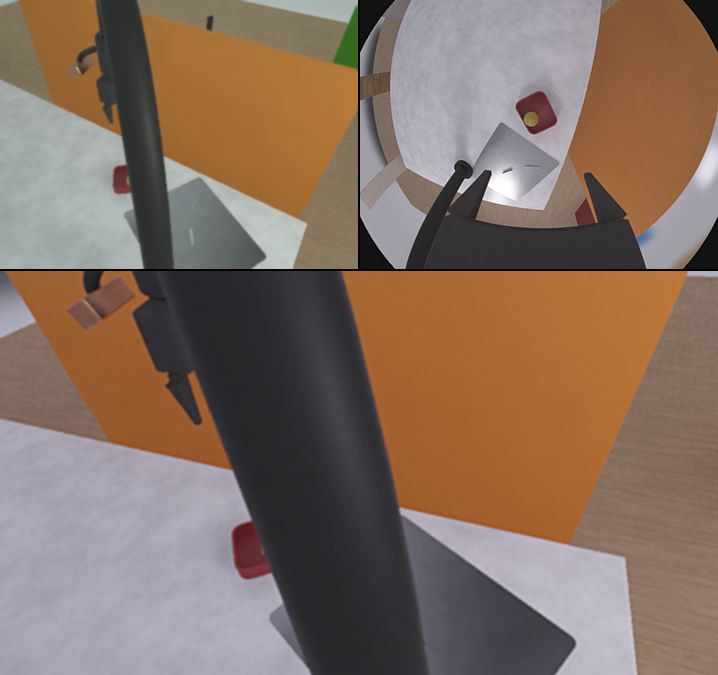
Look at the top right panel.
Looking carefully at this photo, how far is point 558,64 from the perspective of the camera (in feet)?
1.03

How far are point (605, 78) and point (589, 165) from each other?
2.054 ft

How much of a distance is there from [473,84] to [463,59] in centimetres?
9.8

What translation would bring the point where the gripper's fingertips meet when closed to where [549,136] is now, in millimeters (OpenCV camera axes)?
(35, -35, 286)

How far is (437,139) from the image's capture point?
0.39 meters

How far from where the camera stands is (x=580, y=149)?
961mm

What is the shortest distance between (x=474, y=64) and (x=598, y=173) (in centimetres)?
80.1

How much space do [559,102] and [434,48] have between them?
0.51 m

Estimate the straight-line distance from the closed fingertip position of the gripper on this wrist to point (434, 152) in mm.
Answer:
571

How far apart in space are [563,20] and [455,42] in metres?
0.36

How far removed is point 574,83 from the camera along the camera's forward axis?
0.34 m

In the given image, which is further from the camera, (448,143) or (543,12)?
(448,143)

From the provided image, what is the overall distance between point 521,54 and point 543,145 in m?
0.30

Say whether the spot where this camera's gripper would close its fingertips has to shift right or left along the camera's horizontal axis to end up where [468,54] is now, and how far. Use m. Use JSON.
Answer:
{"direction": "left", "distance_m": 0.223}

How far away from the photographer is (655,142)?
12.21 inches

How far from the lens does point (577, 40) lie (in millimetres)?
282

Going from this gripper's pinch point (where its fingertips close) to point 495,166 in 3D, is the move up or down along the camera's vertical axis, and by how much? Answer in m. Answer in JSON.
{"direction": "down", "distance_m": 0.085}

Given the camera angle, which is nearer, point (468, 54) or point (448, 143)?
point (468, 54)

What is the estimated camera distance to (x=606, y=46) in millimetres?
668

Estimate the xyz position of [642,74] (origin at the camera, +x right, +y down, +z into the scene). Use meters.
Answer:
(0.482, -0.277, 0.374)

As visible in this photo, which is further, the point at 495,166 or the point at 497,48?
the point at 495,166

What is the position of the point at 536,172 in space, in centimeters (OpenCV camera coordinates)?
(-1.0, 14.6, 45.7)

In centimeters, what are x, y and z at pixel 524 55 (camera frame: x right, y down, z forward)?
(-4.1, -22.6, 30.1)

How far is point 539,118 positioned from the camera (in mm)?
374

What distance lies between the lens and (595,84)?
33.45 inches
